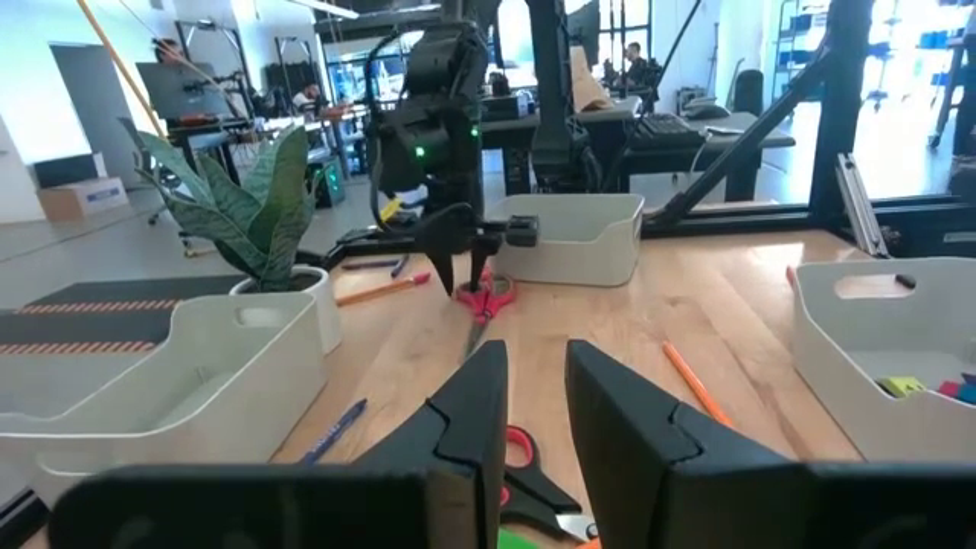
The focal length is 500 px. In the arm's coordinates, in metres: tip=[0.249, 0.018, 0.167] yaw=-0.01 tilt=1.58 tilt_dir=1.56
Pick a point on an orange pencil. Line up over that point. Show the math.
Orange pencil: pixel (673, 356)
Going straight down, the gripper lands: below the image
Offset right in the image ≈ 0.131 m
Offset up in the image ≈ 0.280 m
Image right, in the arm's axes = (cos(yaw), sin(yaw)) = (cos(-0.01), sin(-0.01)) = (1.000, -0.010)
Image up, in the arm's axes = (-sin(yaw), cos(yaw)) = (0.010, 1.000)
Move = offset right × image right + offset up × image up = 0.131 × (1.000, -0.010) + 0.280 × (0.010, 1.000) = (0.134, 0.279) m
New position = tip + move = (0.249, 0.018) + (0.134, 0.279) = (0.383, 0.297) m
Length of the move = √(0.134² + 0.279²) = 0.310 m
Already lined up (within 0.02 m)? 0.310 ≥ 0.02, so no
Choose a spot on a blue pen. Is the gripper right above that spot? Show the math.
Blue pen: pixel (333, 435)
Going straight down, the gripper lands: below the image
Offset right in the image ≈ -0.147 m
Offset up in the image ≈ 0.214 m
Image right, in the arm's axes = (cos(yaw), sin(yaw)) = (cos(-0.01), sin(-0.01)) = (1.000, -0.010)
Image up, in the arm's axes = (-sin(yaw), cos(yaw)) = (0.010, 1.000)
Move = offset right × image right + offset up × image up = -0.147 × (1.000, -0.010) + 0.214 × (0.010, 1.000) = (-0.145, 0.215) m
New position = tip + move = (0.249, 0.018) + (-0.145, 0.215) = (0.104, 0.233) m
Length of the move = √((-0.145)² + 0.215²) = 0.259 m
Lined up (within 0.02 m)? 0.259 ≥ 0.02, so no
